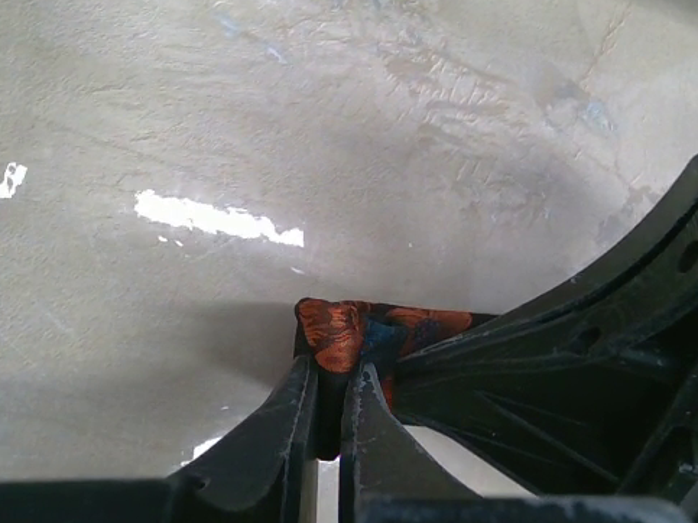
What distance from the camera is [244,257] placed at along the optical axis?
190 mm

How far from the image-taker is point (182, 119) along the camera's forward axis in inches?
7.18

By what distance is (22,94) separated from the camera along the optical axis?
16.3cm

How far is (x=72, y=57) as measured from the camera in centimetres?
16.9

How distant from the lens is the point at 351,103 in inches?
8.21

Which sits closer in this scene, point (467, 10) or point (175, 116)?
point (175, 116)

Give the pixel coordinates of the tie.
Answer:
(354, 325)

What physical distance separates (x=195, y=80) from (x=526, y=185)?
143 millimetres

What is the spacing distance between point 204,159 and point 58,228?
48 mm

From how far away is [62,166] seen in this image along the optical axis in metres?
0.167

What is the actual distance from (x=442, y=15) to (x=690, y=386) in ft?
0.553

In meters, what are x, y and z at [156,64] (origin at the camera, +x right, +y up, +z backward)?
(-0.060, 0.062, -0.179)

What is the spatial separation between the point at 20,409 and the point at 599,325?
16.0cm

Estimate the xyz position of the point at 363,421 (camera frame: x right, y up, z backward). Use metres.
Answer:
(0.003, -0.028, -0.099)

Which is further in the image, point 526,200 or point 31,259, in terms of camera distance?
point 526,200

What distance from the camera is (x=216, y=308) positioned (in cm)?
18.6

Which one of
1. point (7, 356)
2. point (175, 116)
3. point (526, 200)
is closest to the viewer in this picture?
point (7, 356)

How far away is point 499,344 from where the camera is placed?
0.163m
